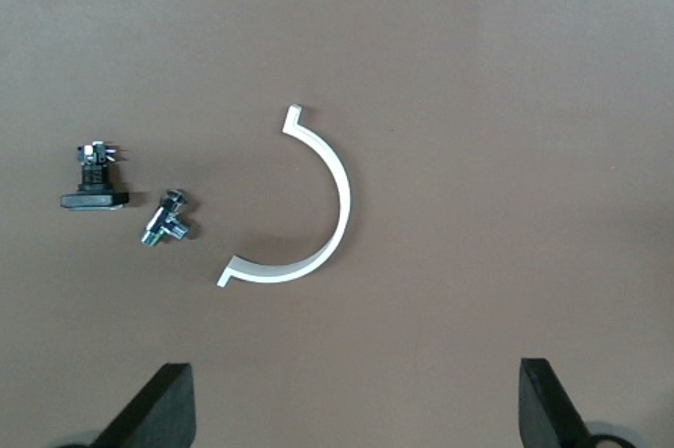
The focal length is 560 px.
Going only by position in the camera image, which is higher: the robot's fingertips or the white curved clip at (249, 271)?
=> The white curved clip at (249, 271).
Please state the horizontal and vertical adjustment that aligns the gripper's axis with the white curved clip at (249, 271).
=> Left: 13.3 cm / down: 7.6 cm.
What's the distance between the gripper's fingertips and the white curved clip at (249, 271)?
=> About 40.3 cm.
